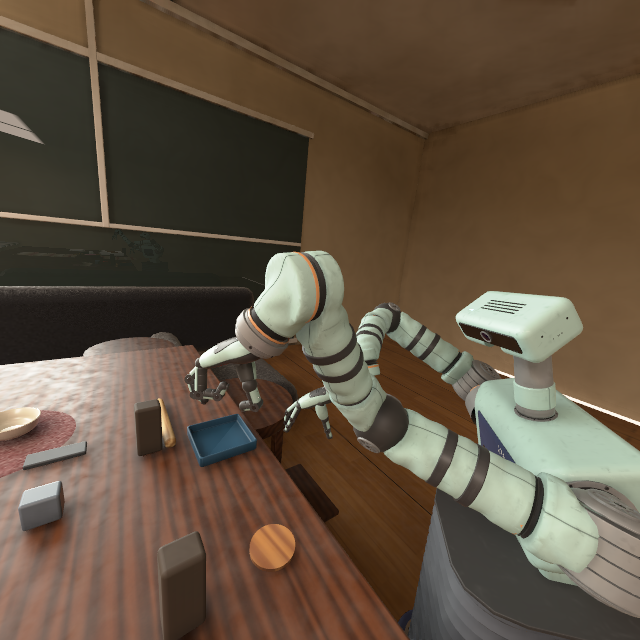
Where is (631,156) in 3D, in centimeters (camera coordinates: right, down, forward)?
(301.6, -158.3, 281.3)

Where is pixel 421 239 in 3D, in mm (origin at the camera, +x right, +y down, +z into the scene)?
(1658, -1315, 4745)

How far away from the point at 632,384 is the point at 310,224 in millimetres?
3861

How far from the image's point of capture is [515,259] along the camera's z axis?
3669 millimetres

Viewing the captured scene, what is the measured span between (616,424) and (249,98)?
4.870 m

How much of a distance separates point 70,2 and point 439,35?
2916mm

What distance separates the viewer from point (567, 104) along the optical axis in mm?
3170

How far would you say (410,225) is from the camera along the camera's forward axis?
16.060 feet

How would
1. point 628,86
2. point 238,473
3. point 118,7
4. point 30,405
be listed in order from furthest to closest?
point 628,86, point 118,7, point 30,405, point 238,473

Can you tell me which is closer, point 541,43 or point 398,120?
point 541,43

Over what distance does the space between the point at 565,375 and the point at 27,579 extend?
14.335ft

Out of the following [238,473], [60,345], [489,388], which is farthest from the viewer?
[60,345]

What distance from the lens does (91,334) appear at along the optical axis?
217.8 centimetres

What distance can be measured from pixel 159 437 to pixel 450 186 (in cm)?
480.8

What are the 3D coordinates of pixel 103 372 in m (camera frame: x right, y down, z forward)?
(-0.902, 0.219, 1.210)

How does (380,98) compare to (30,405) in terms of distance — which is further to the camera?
(380,98)

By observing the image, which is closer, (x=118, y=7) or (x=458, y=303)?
(x=118, y=7)

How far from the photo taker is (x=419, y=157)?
461.8 cm

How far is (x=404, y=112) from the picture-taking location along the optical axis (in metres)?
3.941

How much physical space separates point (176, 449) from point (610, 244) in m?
4.158

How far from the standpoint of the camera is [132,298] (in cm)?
227.9

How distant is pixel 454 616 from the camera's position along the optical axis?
583 millimetres

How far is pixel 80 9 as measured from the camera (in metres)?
2.192
